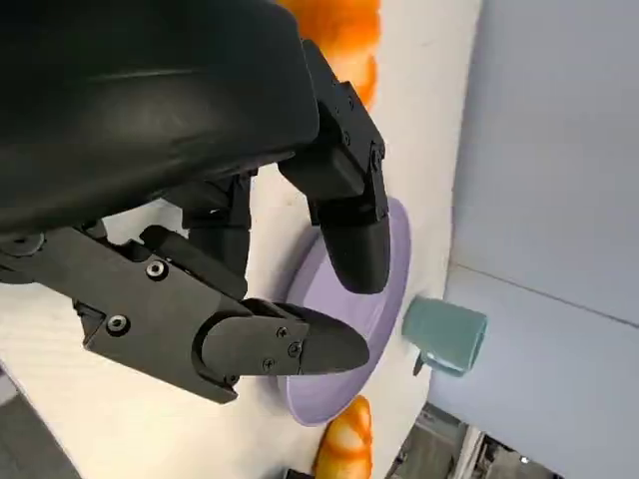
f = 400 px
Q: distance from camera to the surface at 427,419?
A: About 1.716 m.
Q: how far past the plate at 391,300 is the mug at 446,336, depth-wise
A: About 0.102 m.
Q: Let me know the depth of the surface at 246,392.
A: About 0.285 m.
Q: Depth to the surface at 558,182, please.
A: About 0.506 m.
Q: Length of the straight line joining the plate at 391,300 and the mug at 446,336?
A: About 0.151 m.
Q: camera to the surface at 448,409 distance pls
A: About 0.873 m.
